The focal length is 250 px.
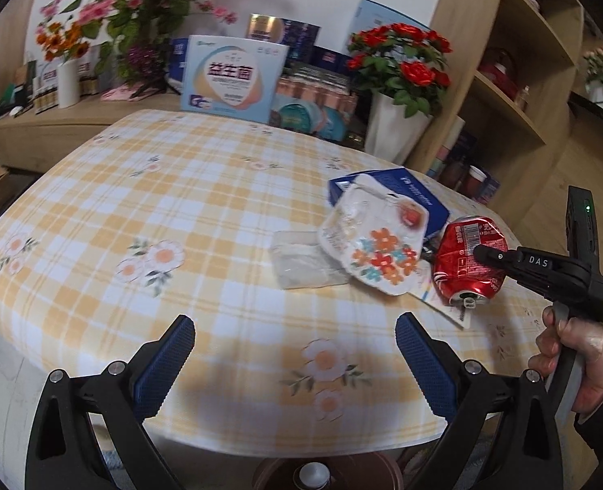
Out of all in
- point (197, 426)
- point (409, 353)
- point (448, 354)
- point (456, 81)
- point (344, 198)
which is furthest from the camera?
point (456, 81)

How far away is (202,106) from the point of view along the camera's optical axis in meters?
0.587

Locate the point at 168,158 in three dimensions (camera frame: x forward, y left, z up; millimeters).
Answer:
(330, 204, 134)

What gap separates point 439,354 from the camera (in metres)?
0.074

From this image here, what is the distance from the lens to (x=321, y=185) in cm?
38.8

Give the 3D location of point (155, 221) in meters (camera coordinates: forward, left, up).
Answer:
(0.235, 0.157, 0.025)

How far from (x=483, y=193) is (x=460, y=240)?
0.722 meters

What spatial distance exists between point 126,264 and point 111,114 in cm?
65.4

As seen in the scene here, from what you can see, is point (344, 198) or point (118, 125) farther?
point (118, 125)

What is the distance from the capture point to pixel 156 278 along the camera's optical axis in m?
0.191

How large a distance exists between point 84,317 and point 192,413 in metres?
0.117

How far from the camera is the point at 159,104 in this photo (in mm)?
595

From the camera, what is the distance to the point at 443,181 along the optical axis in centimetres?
71.2

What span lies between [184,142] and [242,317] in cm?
34.4

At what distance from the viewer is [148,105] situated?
580 millimetres

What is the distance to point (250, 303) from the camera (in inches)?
8.04

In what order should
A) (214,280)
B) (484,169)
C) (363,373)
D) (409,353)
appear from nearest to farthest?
(409,353) → (363,373) → (214,280) → (484,169)

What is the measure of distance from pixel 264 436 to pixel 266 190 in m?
0.287

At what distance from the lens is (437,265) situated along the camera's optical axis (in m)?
0.270

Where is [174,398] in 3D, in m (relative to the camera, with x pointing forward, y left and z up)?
(0.132, 0.087, -0.106)

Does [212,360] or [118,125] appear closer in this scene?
[212,360]

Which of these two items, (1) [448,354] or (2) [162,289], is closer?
(1) [448,354]

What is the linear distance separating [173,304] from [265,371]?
3.59 inches
